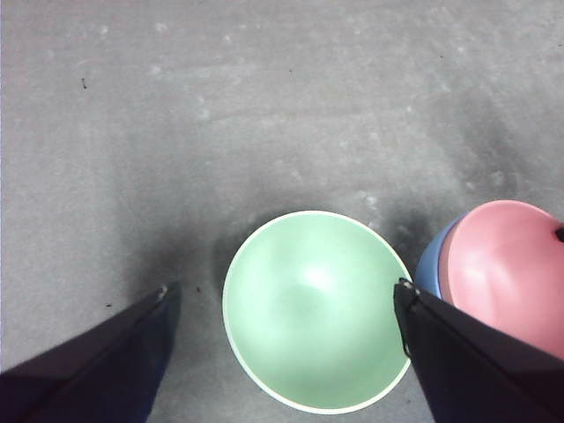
sideways offset of the green bowl at (312, 328) from fingertips: Right 0.8 inches
the blue bowl at (427, 266) from gripper fingertips: 8.1 inches
axial distance tip to the green bowl at (312, 328): 7.1 inches
wrist image vertical delta from the tool axis to the green bowl at (312, 328): Down 5.8 inches
